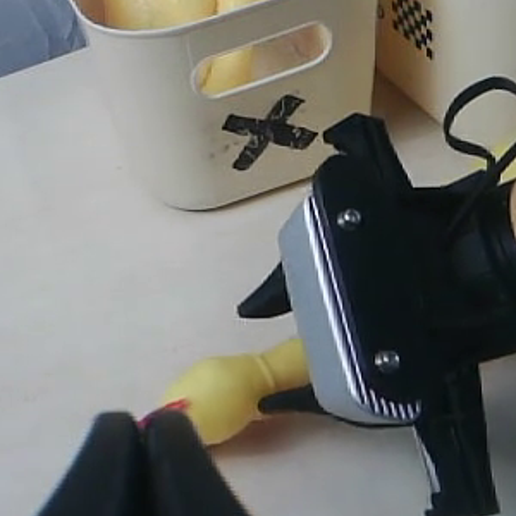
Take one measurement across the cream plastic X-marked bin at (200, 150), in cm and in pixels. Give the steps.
Real span ≈ 16.3 cm
Opposite edges: (88, 40), (374, 40)
Span in the image = 374 - 88 = 286 px
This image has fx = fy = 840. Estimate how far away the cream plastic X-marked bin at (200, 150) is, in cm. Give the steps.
Distance = focal length · real span / span in the image = 840 · 16.3 / 286 = 47.9 cm
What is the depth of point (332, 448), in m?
0.411
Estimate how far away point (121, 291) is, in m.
0.512
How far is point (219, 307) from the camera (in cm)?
48.7
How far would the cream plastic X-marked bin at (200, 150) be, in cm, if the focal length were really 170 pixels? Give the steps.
Distance = focal length · real span / span in the image = 170 · 16.3 / 286 = 9.7 cm
